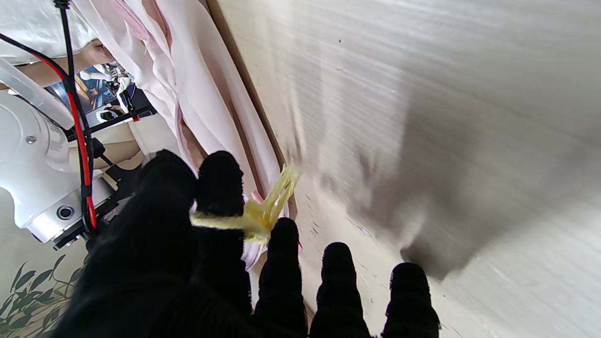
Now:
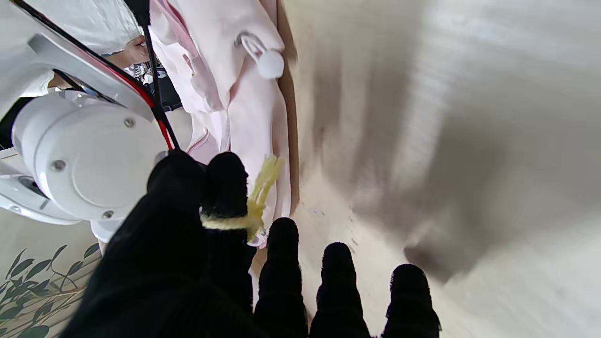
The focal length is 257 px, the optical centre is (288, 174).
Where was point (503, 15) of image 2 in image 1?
[357, 67]
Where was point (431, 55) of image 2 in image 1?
[329, 87]
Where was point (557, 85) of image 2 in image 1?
[390, 112]
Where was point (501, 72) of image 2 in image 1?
[364, 102]
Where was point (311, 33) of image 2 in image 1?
[255, 61]
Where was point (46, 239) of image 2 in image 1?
[45, 251]
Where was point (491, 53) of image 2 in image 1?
[357, 90]
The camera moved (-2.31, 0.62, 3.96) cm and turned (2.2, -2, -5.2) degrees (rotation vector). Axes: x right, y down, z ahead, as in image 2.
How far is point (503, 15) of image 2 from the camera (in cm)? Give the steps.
Match in image 1: (357, 67)
Lens distortion: small
With the camera's turn undone = (357, 67) rotated by (-2.2, 2, 5.2) degrees = (375, 84)
Parallax in x = 375 − 503 = -128 px
Pixels from centre = 375 − 288 = 87 px
Depth = (focal length × move right − pixels from centre × move ahead) / parallax = (257 × (-2.31) − 87 × 3.96) / (-128) = (-593.67 − 344.52) / (-128) = -938.19 / (-128) = 7.3 cm
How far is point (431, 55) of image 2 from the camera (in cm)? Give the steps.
Match in image 1: (329, 87)
Lens distortion: small
With the camera's turn undone = (329, 87) rotated by (-2.2, 2, 5.2) degrees = (345, 102)
Parallax in x = 345 − 431 = -86 px
Pixels from centre = 345 − 288 = 57 px
Depth = (focal length × move right − pixels from centre × move ahead) / parallax = (257 × (-2.31) − 57 × 3.96) / (-86) = (-593.67 − 225.72) / (-86) = -819.39 / (-86) = 9.5 cm
